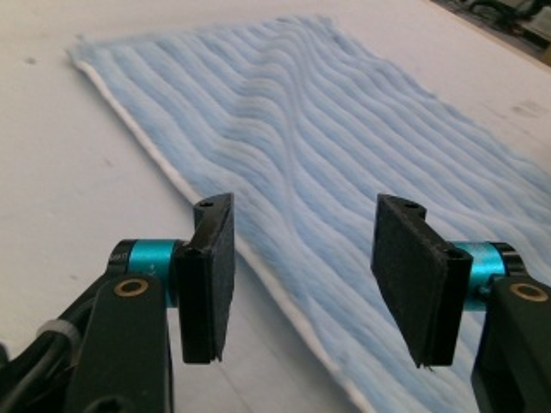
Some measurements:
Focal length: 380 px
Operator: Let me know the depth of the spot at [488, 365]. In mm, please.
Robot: 71 millimetres
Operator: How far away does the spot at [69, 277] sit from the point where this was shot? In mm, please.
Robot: 144 millimetres
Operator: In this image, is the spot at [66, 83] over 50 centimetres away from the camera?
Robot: No
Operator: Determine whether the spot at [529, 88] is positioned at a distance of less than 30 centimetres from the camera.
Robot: No
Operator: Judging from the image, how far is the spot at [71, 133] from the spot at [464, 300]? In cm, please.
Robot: 19.7 centimetres
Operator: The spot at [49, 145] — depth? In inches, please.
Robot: 7.3 inches
